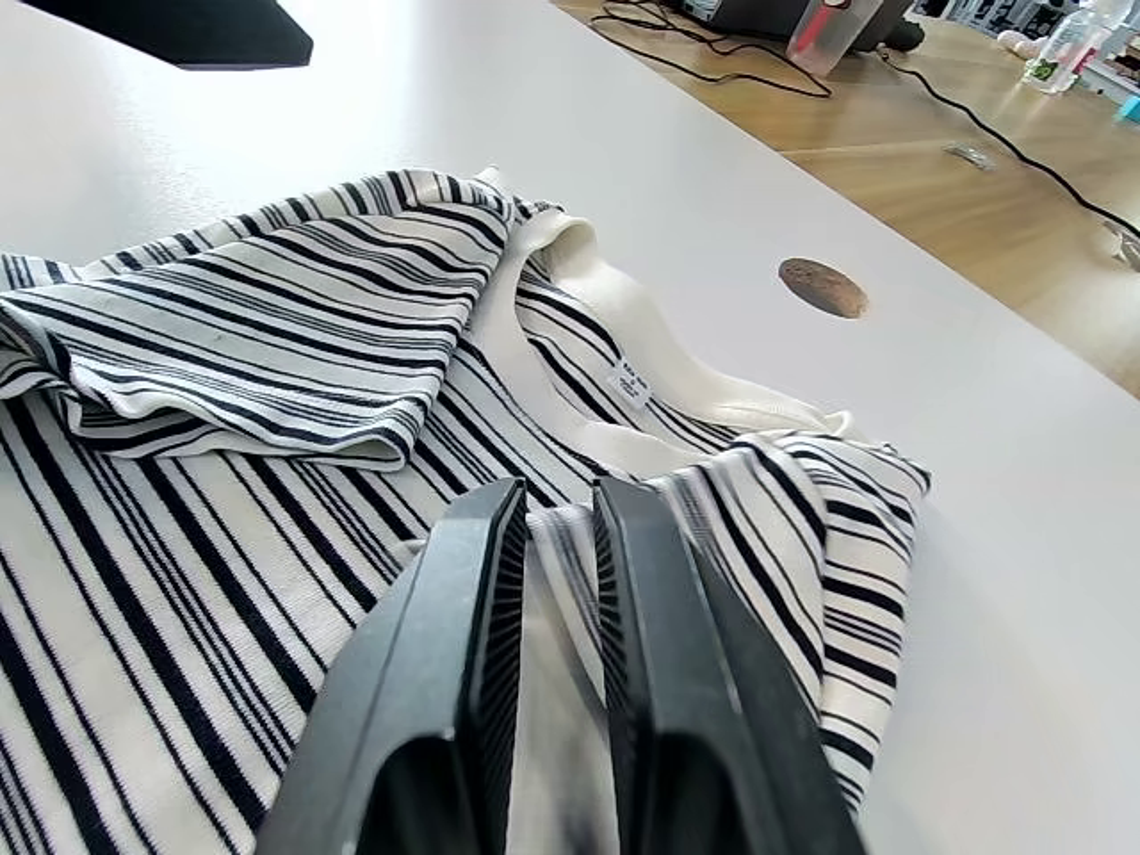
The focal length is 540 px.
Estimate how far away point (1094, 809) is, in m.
0.139
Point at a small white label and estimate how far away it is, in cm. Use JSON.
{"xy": [624, 378], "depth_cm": 18.9}
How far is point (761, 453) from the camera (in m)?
0.151
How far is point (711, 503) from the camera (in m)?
0.140
